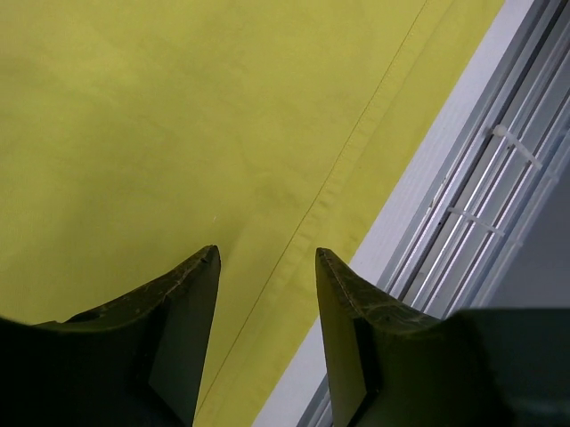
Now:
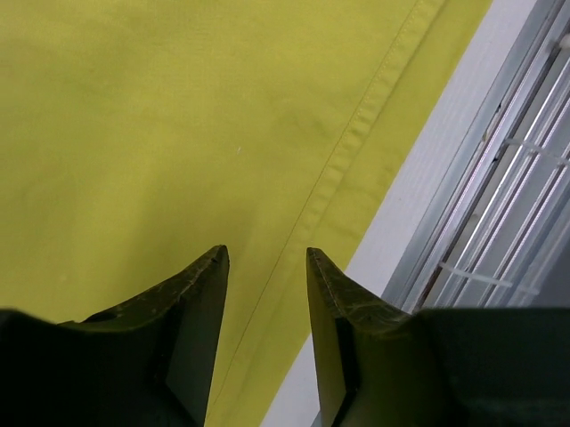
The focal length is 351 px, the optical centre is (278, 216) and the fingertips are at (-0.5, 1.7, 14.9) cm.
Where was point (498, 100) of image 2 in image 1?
[445, 173]
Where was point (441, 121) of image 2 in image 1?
[399, 192]
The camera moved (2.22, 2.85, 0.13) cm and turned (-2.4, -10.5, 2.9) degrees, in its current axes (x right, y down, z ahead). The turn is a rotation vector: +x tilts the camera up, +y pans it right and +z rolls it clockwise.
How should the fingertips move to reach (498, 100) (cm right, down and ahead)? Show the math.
Same point in image 1: (445, 173)
Lens distortion: small
Without the rotation = (445, 173) rotated by (2.4, 10.5, -2.9) degrees = (531, 141)
Parallax in y = 141 - 100 = 41 px
Pixels from centre = 141 - 216 = -75 px
Depth = (focal length × move down - pixels from centre × move ahead) / parallax = (351 × 2.85 - (-75) × 0.13) / 41 = (1000.35 - (-9.75)) / 41 = 1010.1 / 41 = 24.6 cm
Right of the camera ≈ 15.7 cm
Down from the camera ≈ -8.3 cm
From the fingertips = (right, down, depth) - fingertips = (15.7, -8.3, 24.6) - (-0.5, 1.7, 14.9) = (16.2, -10.0, 9.7) cm
Between the fingers? no
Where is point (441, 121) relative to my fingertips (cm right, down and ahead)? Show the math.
Same point in image 1: (399, 192)
Lens distortion: small
Without the rotation = (399, 192) rotated by (2.4, 10.5, -2.9) degrees = (476, 166)
Parallax in y = 166 - 121 = 45 px
Pixels from centre = 166 - 216 = -50 px
Depth = (focal length × move down - pixels from centre × move ahead) / parallax = (351 × 2.85 - (-50) × 0.13) / 45 = (1000.35 - (-6.5)) / 45 = 1006.85 / 45 = 22.4 cm
Right of the camera ≈ 10.5 cm
Down from the camera ≈ -6.2 cm
From the fingertips = (right, down, depth) - fingertips = (10.5, -6.2, 22.4) - (-0.5, 1.7, 14.9) = (11.0, -7.9, 7.5) cm
Between the fingers? no
